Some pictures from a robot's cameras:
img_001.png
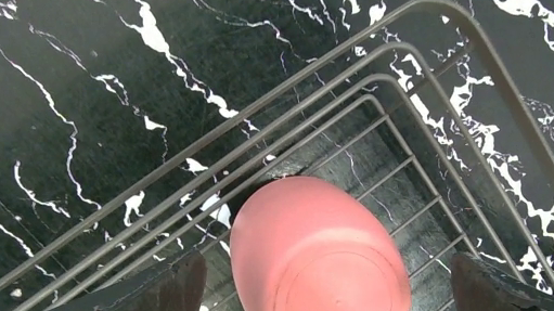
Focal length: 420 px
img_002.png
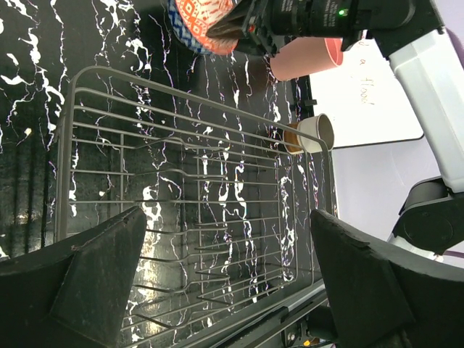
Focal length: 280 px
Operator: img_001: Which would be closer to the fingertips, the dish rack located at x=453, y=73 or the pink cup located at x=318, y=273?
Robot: The pink cup
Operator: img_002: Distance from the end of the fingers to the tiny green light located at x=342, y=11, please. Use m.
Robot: 0.304 m
